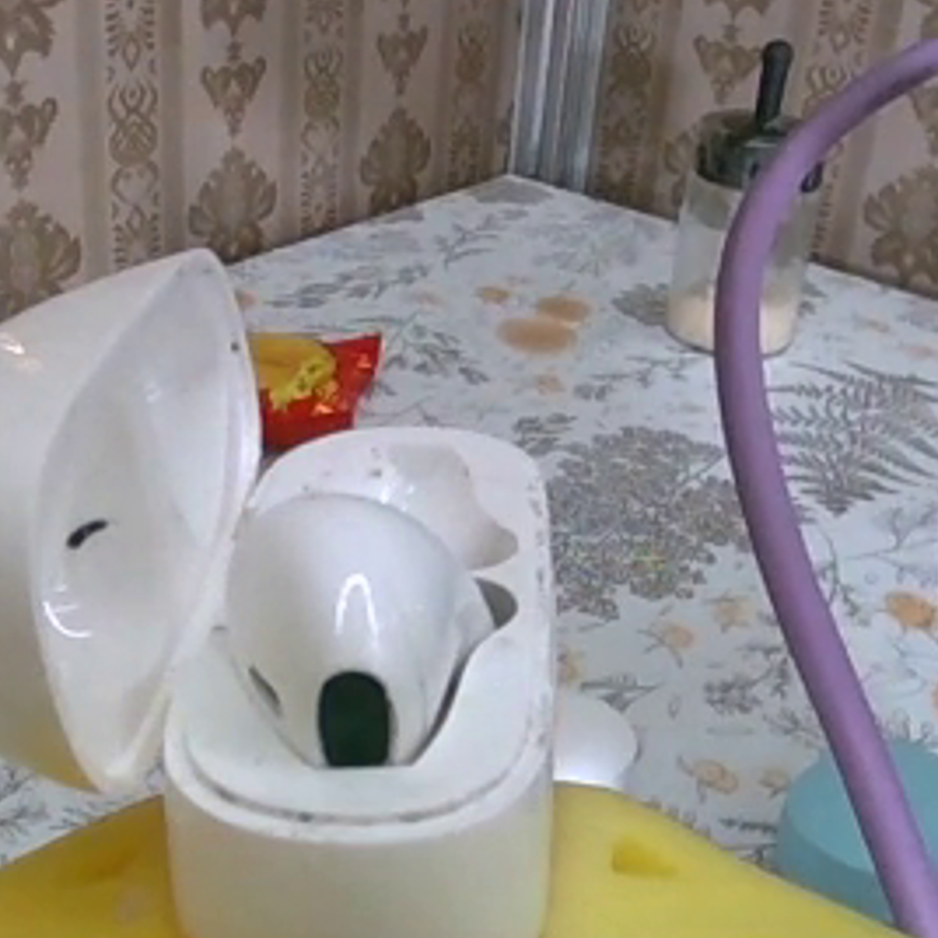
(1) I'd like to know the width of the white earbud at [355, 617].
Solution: about 1.3 centimetres
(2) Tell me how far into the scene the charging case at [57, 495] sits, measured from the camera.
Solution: about 6.8 centimetres
